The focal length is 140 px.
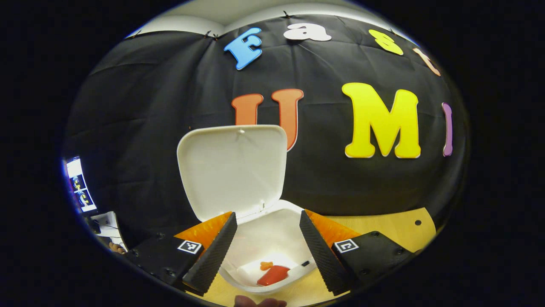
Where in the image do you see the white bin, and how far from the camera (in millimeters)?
(272,234), 284 millimeters

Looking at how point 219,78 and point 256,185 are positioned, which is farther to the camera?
point 219,78

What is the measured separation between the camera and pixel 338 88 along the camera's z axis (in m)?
0.39

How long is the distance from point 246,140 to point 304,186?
37.4 cm

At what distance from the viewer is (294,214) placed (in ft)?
0.84

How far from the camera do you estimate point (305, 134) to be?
46.1cm

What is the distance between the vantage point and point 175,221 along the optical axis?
0.56m

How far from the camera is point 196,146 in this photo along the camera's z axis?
159 mm

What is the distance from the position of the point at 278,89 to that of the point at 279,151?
0.36m

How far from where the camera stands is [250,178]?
233 mm

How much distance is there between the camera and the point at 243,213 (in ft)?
0.80

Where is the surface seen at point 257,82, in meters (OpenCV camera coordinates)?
(-0.061, -0.365, 0.496)

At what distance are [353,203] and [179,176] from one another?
839mm

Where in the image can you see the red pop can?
[273,275]

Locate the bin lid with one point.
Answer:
[233, 168]

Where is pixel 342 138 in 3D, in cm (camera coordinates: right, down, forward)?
(24.5, -7.5, 41.9)

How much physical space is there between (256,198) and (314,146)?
0.995 ft

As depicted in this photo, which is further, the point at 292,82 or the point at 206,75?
the point at 206,75

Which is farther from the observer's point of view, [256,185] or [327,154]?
[327,154]

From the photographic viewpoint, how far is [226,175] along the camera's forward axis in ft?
0.66
